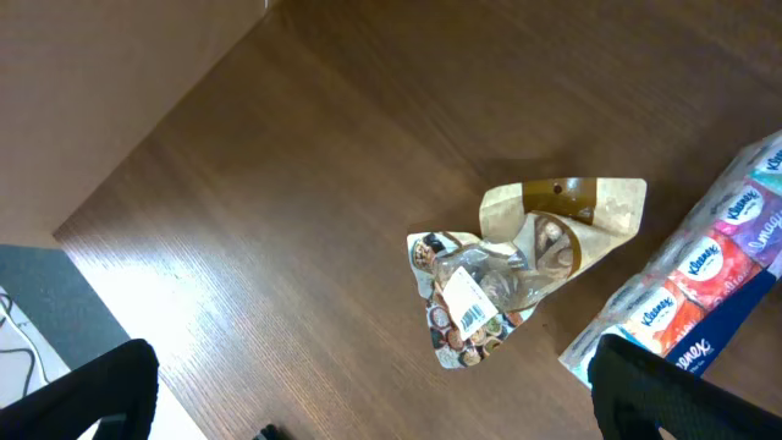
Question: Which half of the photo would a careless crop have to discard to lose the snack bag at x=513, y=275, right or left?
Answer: right

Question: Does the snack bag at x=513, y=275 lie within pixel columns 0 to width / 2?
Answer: no

